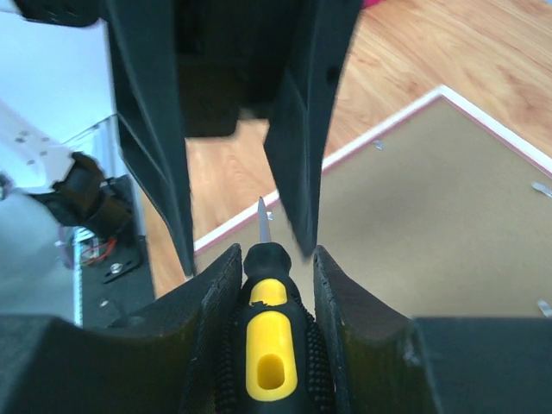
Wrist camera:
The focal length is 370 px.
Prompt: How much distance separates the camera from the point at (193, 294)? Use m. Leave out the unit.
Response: 0.095

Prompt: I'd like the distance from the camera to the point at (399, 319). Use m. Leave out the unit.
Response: 0.077

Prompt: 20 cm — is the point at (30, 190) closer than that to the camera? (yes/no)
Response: no

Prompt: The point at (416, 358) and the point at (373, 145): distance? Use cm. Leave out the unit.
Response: 49.4

